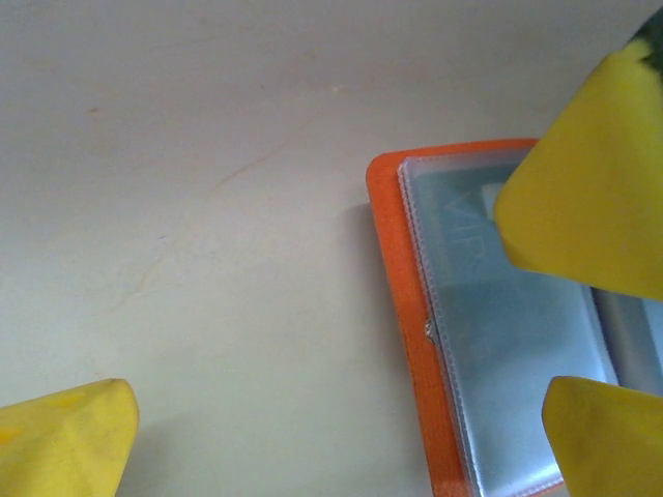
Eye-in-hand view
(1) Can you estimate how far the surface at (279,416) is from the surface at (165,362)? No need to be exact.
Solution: 4 cm
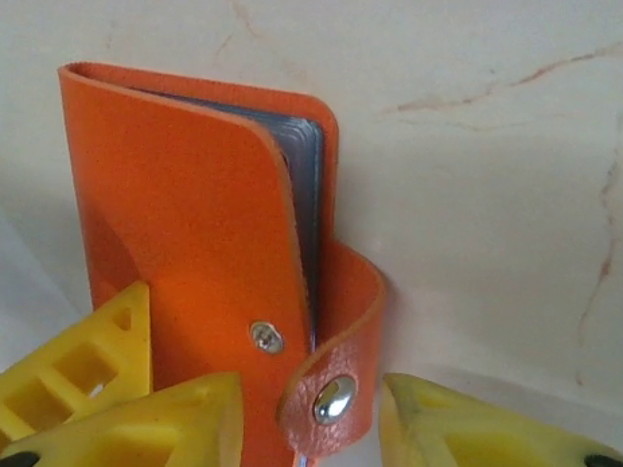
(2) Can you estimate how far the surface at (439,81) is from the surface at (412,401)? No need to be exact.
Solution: 5 cm
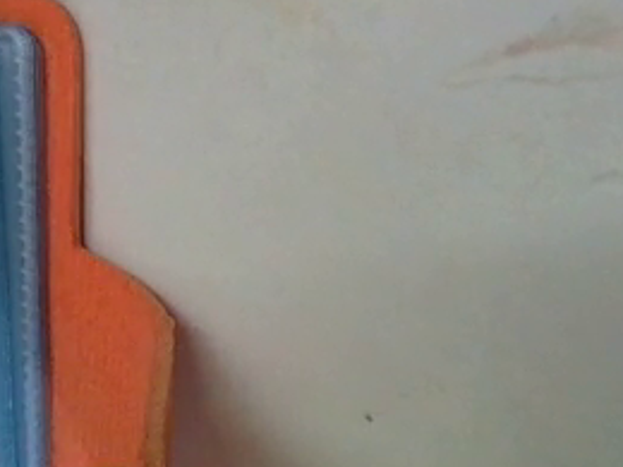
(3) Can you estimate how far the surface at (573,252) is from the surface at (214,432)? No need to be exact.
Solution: 4 cm
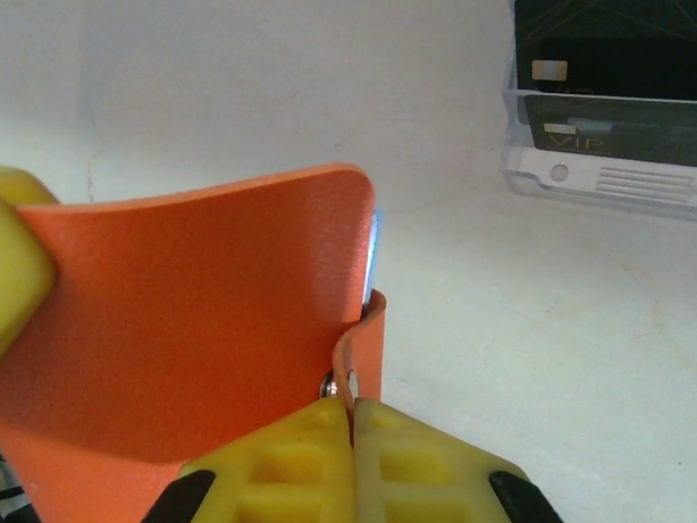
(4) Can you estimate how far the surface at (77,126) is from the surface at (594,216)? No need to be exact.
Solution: 38 cm
